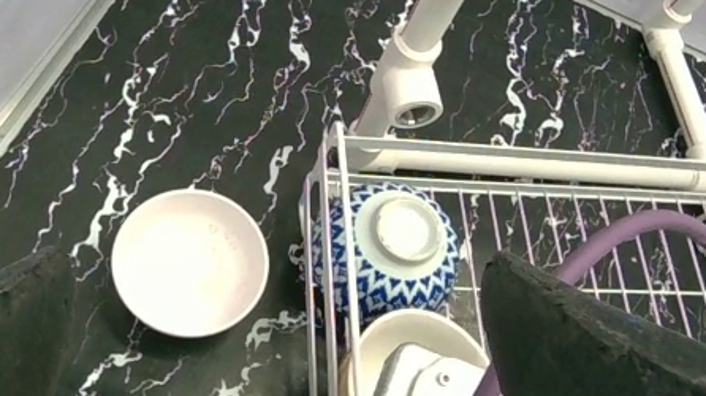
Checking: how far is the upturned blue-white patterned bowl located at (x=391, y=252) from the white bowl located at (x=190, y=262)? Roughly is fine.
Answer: Approx. 158 millimeters
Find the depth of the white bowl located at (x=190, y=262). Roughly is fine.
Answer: Approx. 528 millimeters
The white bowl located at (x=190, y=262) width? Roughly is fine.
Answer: Approx. 111 millimeters
